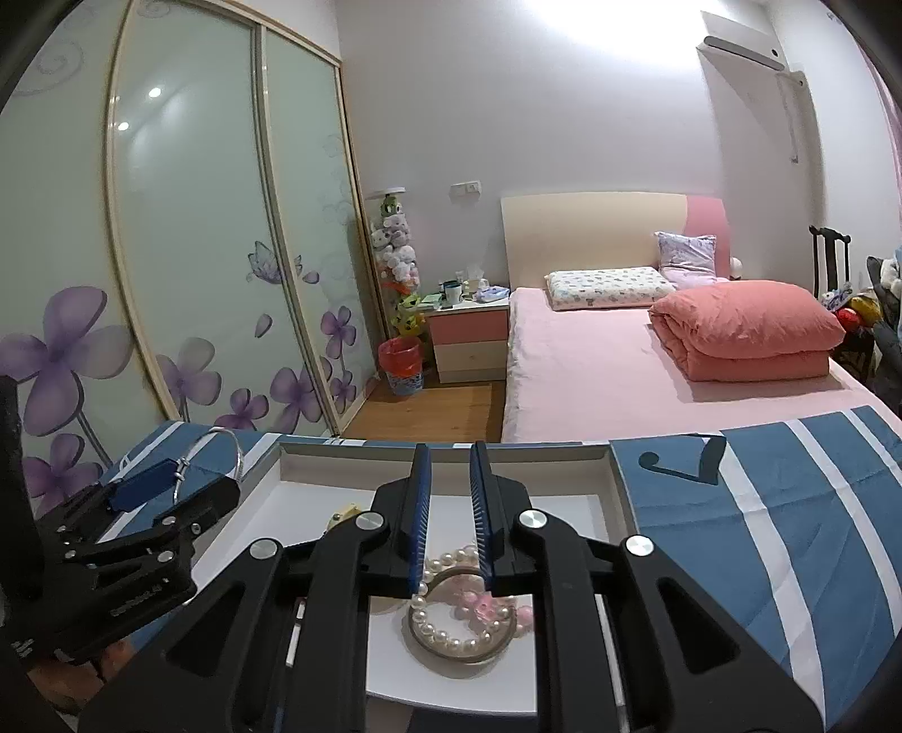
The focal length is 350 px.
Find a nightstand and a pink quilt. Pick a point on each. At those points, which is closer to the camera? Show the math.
Nightstand: pixel (468, 334), depth ≈ 193.7 cm
Pink quilt: pixel (587, 375), depth ≈ 106.1 cm
Depths: 106.1 < 193.7
Closer to the camera: pink quilt
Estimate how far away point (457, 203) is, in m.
1.965
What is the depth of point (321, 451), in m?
0.327
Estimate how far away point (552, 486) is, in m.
0.272
